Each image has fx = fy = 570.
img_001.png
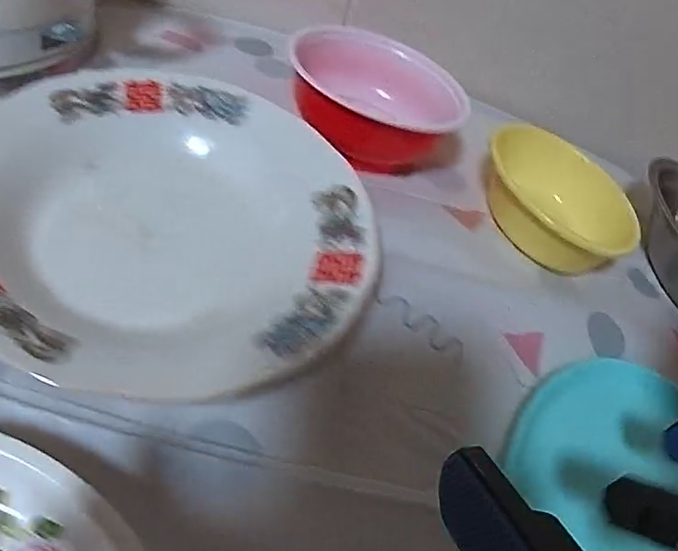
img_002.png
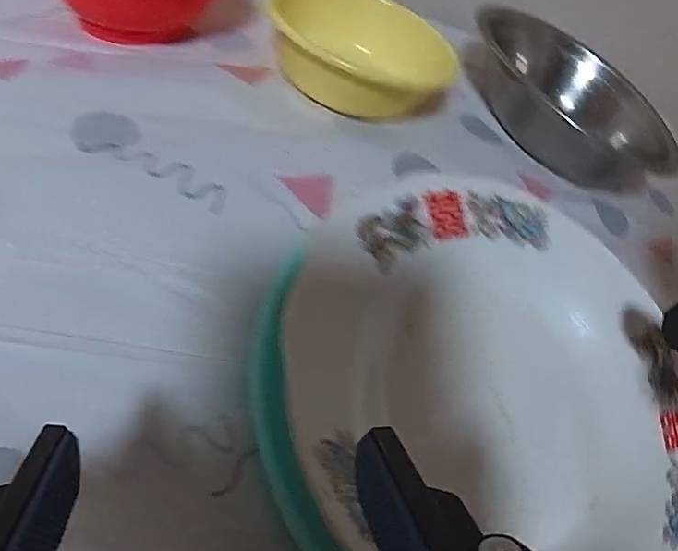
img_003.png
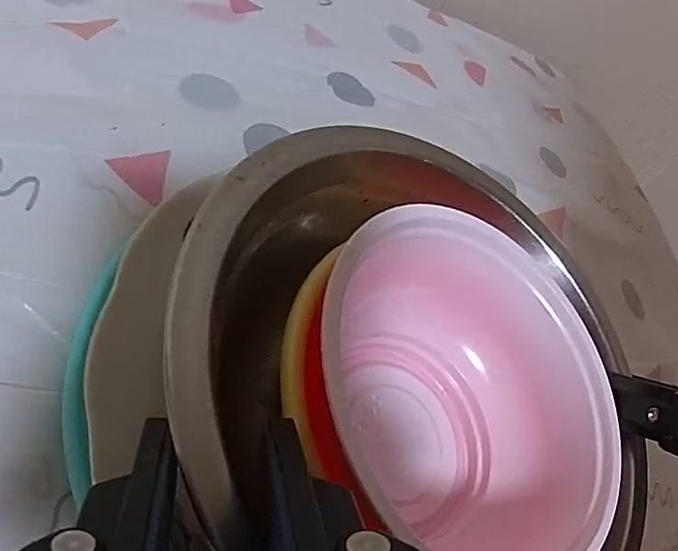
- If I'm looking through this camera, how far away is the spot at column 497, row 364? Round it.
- About 19 cm.
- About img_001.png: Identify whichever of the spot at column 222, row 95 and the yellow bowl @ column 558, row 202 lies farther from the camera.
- The yellow bowl @ column 558, row 202 is more distant.
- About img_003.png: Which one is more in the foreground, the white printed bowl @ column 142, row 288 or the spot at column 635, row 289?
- The white printed bowl @ column 142, row 288 sits closer.
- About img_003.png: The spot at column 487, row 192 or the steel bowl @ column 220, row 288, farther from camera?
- The farther one is the spot at column 487, row 192.
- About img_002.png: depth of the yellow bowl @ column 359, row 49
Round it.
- Close to 39 cm.
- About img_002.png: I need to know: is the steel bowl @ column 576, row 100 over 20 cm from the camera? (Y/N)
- Y
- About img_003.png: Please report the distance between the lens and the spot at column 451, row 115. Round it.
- That's 36 cm.
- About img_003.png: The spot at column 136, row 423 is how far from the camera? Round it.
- Depth: 12 cm.
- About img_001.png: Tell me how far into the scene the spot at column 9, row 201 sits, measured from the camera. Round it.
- Around 24 cm.
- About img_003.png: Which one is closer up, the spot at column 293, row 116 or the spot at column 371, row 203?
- That's the spot at column 371, row 203.
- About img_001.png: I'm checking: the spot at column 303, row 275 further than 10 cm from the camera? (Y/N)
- Y
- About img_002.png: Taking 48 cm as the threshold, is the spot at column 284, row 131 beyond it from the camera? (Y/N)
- N
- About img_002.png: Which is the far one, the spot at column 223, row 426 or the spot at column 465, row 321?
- The spot at column 465, row 321 sits farther back.
